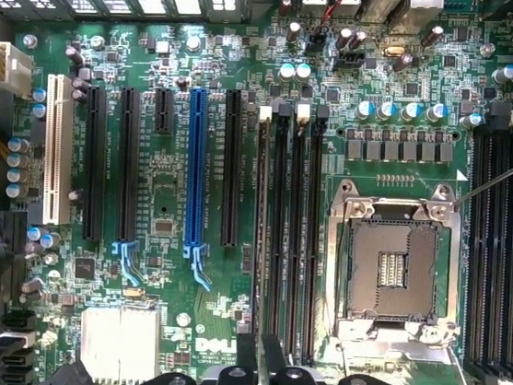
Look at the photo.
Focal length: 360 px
Operator: Edge to edge, how wide is the open CPU socket seen at 391,267 in inches?
Robot: Roughly 3.0 in
Operator: What's the distance between the open CPU socket seen at 391,267 and the ram seen at 262,241 in inches?
Robot: Roughly 3.1 in
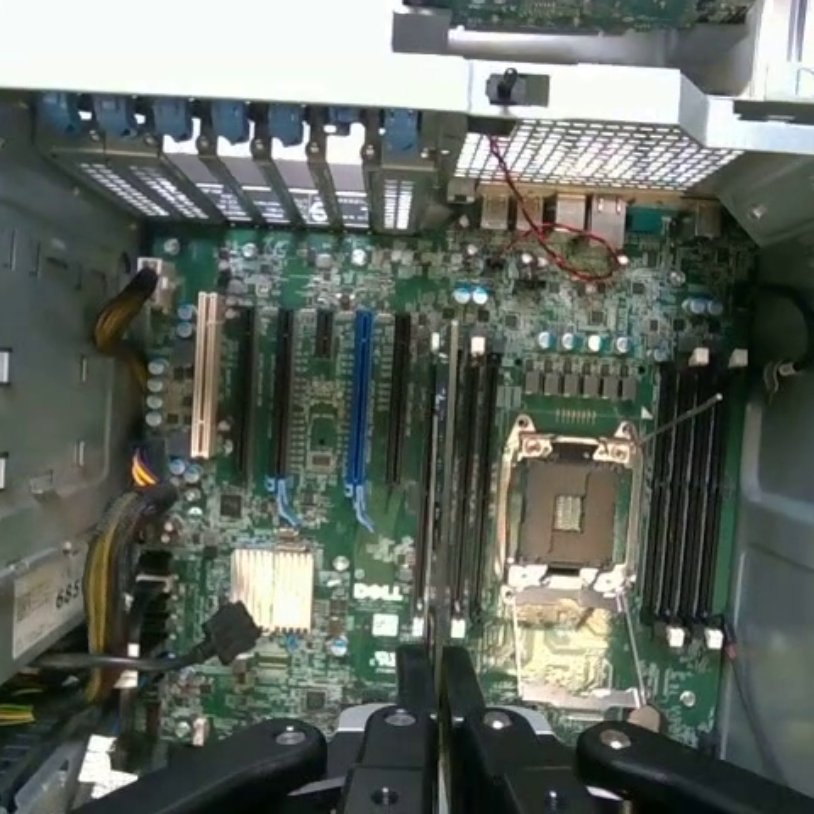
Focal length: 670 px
Operator: Edge to edge, how wide is the silver heatsink seen at 275,589 in inches?
Robot: Roughly 1.7 in
Operator: What's the distance between the CPU socket seen at 568,507 and the motherboard seen at 350,611 in inches?
Robot: Roughly 5.2 in
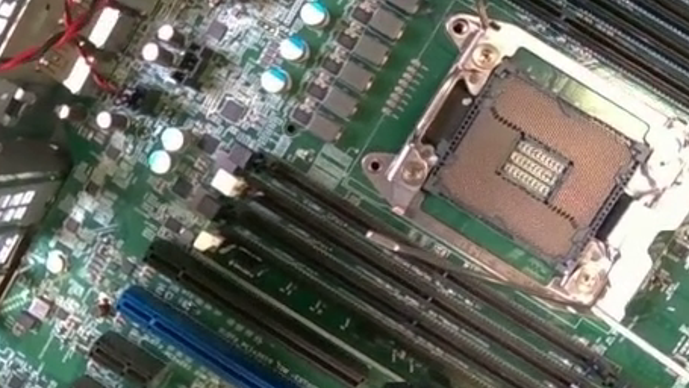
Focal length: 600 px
Operator: Edge to edge, how wide is the bare CPU socket seen at 529,158 in inches?
Robot: Roughly 2.3 in
